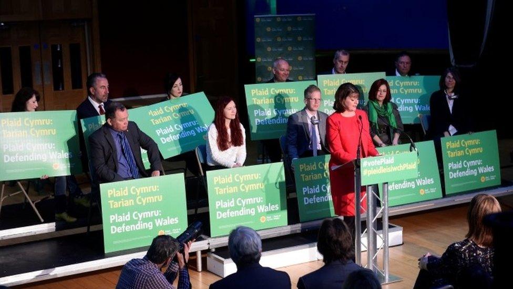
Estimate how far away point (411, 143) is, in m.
7.49
